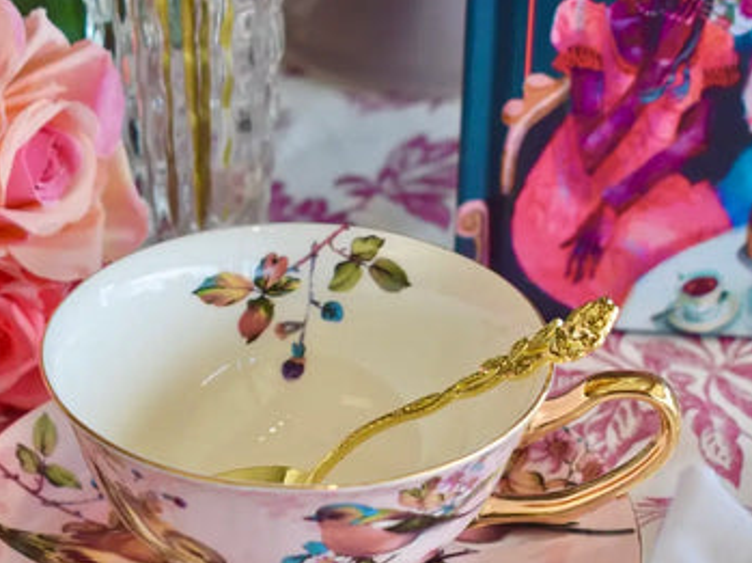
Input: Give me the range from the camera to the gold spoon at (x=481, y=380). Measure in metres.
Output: It's 0.431 metres away.
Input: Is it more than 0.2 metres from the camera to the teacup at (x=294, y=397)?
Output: yes
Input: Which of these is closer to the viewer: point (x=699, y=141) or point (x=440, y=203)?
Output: Point (x=699, y=141), it seems.
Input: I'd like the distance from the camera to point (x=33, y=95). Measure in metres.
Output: Around 0.485 metres.
